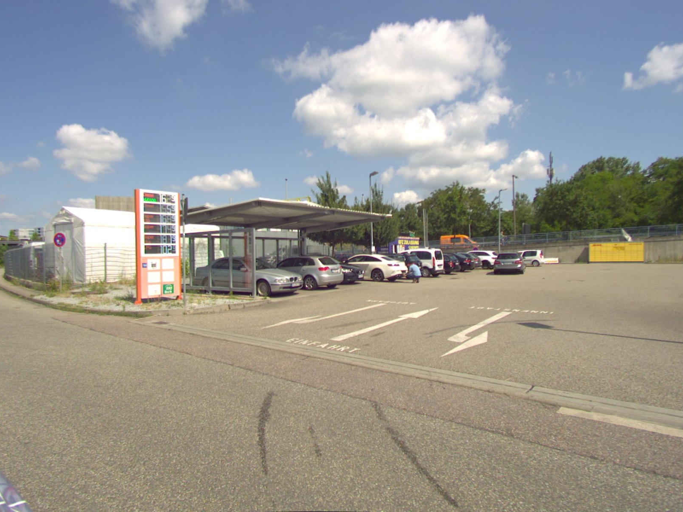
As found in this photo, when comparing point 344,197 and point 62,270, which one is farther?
point 344,197

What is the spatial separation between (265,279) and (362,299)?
3.55 metres

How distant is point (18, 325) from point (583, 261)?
48.0 m

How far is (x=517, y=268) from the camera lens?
93.0ft

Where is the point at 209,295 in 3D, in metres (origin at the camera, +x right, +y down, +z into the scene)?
(-4.88, 1.41, 15.53)

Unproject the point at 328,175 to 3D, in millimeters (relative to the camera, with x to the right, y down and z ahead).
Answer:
(-955, -5443, 29654)

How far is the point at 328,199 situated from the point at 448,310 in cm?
1921

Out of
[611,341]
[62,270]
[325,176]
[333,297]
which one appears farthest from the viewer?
[325,176]

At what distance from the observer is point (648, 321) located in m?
8.83

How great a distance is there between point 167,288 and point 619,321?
12.4 m

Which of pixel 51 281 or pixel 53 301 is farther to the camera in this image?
pixel 51 281

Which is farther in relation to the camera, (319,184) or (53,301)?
(319,184)

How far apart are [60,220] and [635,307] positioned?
24269 millimetres

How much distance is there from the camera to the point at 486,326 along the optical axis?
29.0 feet

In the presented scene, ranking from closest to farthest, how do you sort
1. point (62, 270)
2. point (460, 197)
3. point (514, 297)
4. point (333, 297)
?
1. point (514, 297)
2. point (333, 297)
3. point (62, 270)
4. point (460, 197)

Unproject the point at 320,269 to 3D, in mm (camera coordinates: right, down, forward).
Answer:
(-872, 524, 17322)

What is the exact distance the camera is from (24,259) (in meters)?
24.1

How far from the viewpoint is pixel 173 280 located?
46.0 feet

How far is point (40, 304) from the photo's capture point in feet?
50.8

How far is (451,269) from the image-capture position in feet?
97.8

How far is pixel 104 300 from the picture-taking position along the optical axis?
49.1ft

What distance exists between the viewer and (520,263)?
28.4 m

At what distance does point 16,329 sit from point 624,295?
16.2 metres
